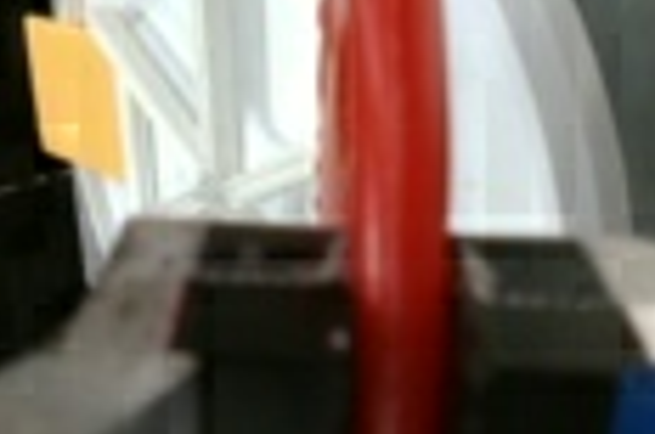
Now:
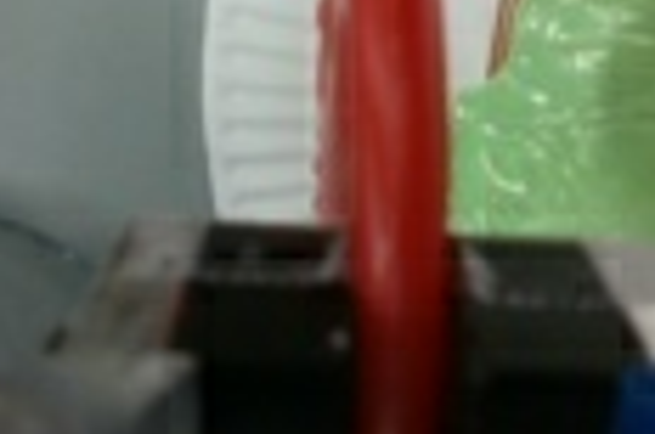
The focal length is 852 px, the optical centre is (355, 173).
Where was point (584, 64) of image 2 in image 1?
out of view
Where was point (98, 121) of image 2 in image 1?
out of view
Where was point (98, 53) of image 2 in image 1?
out of view
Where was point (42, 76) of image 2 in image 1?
out of view
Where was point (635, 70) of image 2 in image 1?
out of view
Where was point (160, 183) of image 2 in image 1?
out of view
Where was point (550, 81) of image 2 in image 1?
out of view
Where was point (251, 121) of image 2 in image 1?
out of view
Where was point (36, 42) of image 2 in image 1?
out of view
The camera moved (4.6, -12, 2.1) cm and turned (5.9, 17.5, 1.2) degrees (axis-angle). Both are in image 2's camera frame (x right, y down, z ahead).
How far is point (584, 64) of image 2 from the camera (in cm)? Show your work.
Match in image 1: out of view, so can't triangulate
Depth: about 15.0 cm
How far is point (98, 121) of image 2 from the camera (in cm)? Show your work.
Match in image 1: out of view, so can't triangulate
Depth: about 25.1 cm
